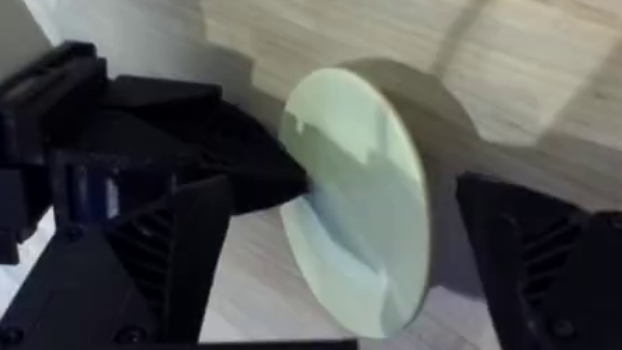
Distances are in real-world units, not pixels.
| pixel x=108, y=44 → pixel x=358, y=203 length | 20.3 cm. |
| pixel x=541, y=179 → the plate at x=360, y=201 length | 7.2 cm. |
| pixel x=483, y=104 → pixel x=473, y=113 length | 0.5 cm. |
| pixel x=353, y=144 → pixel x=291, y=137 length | 4.9 cm. |
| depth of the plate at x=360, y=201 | 21.3 cm. |
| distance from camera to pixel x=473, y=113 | 20.2 cm. |
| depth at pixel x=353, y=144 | 20.9 cm. |
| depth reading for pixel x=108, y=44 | 32.2 cm. |
